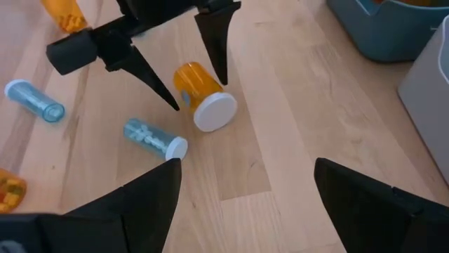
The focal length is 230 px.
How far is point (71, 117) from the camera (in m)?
0.252
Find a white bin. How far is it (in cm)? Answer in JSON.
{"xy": [424, 85], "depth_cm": 22.0}
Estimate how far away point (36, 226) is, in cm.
3.5
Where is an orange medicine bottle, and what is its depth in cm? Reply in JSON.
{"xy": [211, 102], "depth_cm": 20.5}
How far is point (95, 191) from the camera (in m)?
0.207
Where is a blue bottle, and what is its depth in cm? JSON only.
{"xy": [22, 93], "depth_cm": 24.2}
